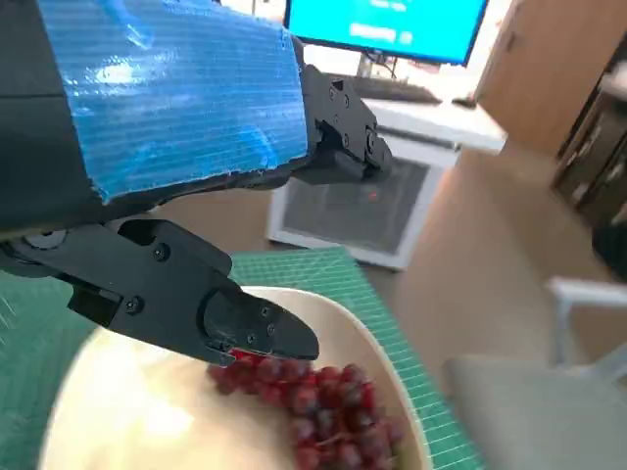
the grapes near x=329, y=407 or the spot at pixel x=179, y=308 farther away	The grapes near x=329, y=407.
